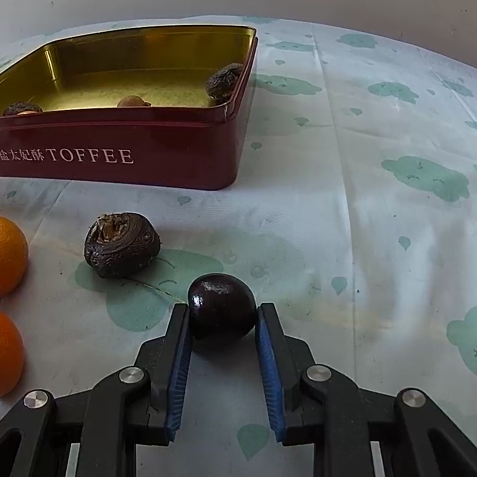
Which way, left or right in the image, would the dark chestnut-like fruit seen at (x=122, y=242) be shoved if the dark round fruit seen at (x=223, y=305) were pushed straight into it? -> left
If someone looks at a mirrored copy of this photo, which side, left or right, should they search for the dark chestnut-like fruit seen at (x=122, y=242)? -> right
